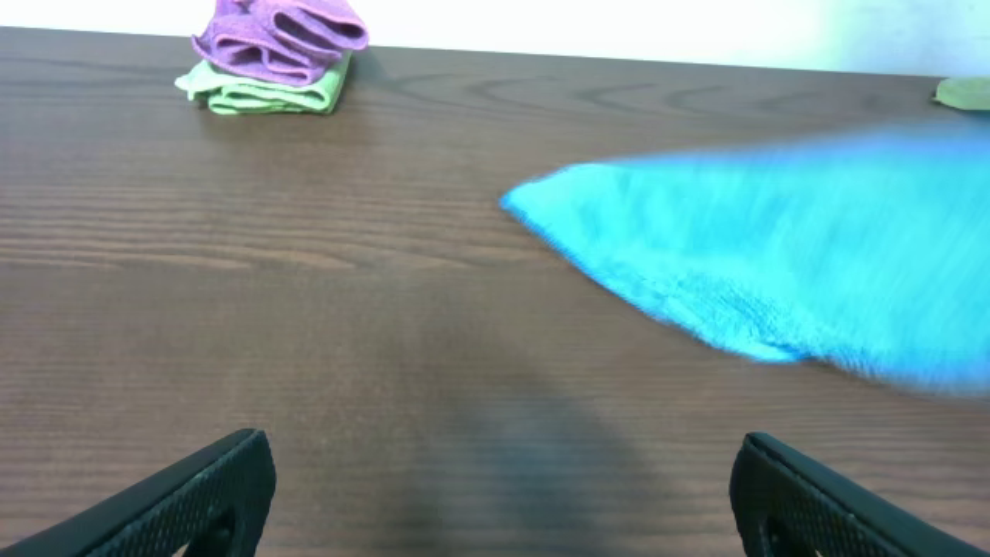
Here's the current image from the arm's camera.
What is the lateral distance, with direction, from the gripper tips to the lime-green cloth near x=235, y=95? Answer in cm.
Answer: My estimate is 22.0 centimeters left.
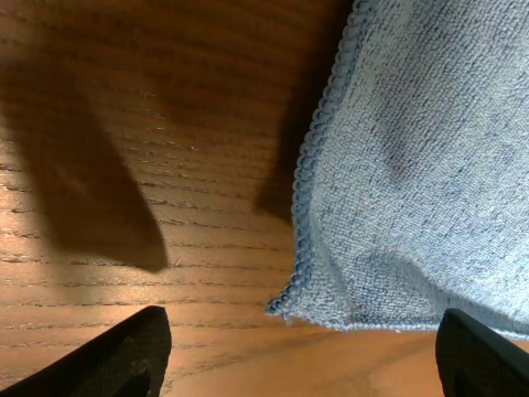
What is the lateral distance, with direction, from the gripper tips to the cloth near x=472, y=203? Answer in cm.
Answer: My estimate is 7.0 centimeters right.
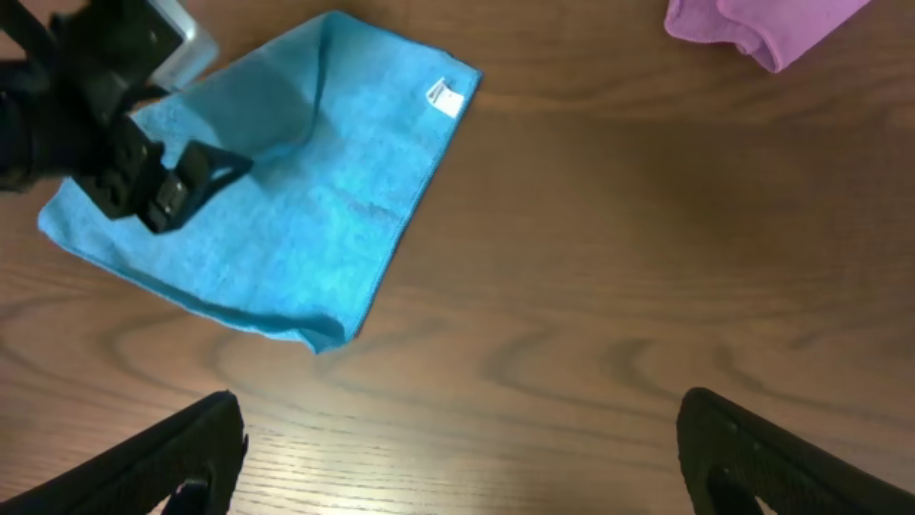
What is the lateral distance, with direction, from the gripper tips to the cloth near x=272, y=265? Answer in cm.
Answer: My estimate is 15.4 centimeters left.
